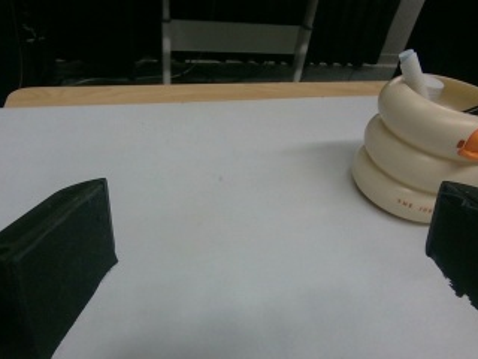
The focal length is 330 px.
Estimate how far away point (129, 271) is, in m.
0.21
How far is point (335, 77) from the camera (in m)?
2.27
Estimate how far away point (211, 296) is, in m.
0.20
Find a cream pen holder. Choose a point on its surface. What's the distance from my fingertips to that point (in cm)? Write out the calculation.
Where the fingertips would meet: pixel (266, 201), depth ≈ 11.4 cm
Cream pen holder: pixel (430, 144), depth ≈ 22.9 cm
Forward = object depth − fingertip depth = 22.9 − 11.4 = 11.5 cm
Right of the fingertips ≈ 12.7 cm
Down from the fingertips ≈ -3.3 cm
Straight-line distance = √(forward² + right² + down²) = √(11.5² + 12.7² + (-3.3)²) = 17.4 cm
